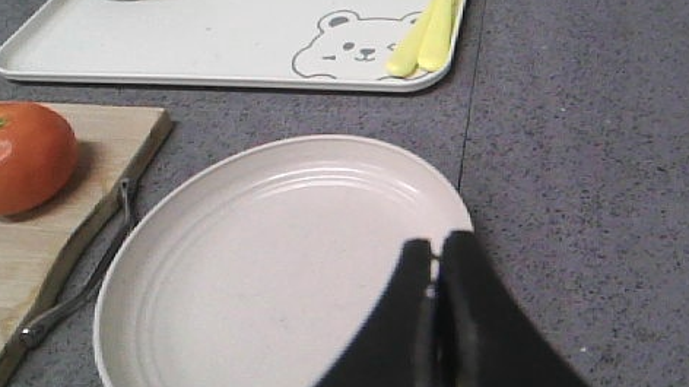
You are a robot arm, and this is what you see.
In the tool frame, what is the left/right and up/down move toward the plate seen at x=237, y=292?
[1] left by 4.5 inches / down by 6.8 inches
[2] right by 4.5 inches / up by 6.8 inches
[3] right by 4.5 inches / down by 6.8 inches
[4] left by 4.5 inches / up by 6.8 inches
1
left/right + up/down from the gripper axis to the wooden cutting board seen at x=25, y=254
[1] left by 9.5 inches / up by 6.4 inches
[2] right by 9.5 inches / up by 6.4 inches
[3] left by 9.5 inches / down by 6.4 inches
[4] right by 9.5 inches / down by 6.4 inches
3
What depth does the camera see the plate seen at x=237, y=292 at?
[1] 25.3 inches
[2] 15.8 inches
2
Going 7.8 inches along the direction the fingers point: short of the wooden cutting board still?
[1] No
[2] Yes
2
